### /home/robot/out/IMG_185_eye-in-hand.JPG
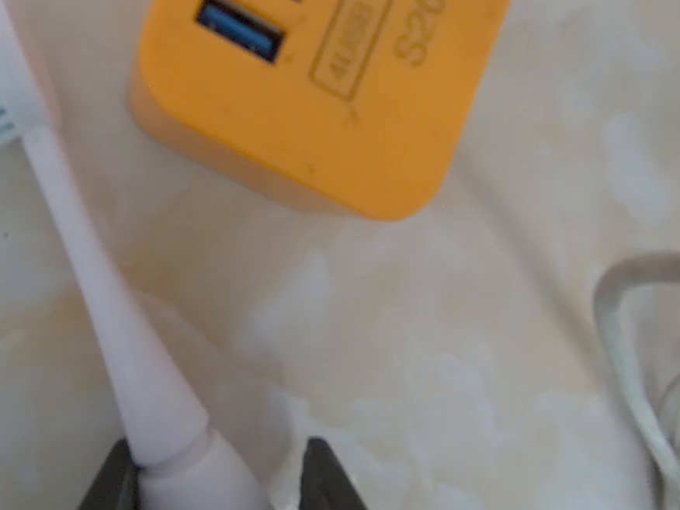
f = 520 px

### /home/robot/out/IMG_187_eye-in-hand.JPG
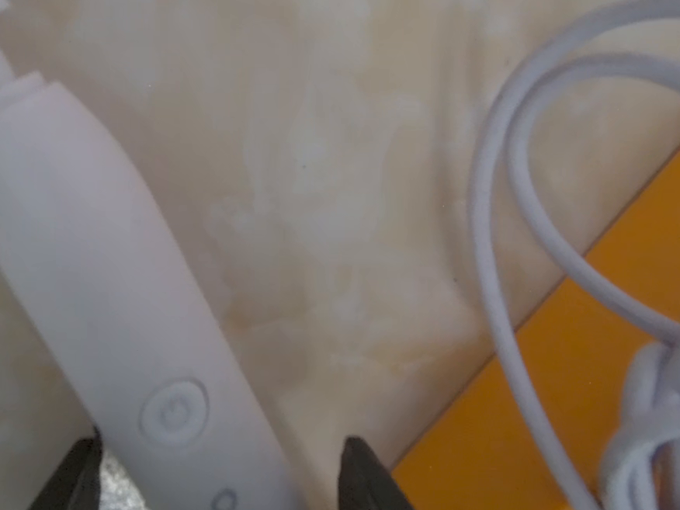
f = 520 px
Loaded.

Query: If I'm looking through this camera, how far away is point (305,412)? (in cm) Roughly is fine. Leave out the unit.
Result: 12
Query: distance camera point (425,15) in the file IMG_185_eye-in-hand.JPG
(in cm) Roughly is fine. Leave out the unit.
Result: 8
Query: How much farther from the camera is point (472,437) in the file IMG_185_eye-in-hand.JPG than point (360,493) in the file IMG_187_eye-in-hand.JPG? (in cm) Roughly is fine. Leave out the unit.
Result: 4
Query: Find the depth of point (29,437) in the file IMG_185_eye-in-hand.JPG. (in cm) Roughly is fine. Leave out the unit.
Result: 9
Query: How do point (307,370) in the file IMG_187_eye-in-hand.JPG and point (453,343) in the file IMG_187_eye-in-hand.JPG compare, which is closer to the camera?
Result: point (307,370) in the file IMG_187_eye-in-hand.JPG
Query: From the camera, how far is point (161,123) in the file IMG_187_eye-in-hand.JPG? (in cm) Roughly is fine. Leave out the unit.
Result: 8
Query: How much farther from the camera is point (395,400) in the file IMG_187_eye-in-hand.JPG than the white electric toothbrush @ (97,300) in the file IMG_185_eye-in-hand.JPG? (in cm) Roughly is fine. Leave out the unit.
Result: 5
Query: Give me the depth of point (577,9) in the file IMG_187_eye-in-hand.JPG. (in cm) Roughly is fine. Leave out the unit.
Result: 13
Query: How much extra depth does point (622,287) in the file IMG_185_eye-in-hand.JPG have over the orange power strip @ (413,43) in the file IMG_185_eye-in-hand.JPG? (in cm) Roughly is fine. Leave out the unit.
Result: 6
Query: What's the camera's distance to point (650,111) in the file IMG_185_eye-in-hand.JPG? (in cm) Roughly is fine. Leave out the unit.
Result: 14
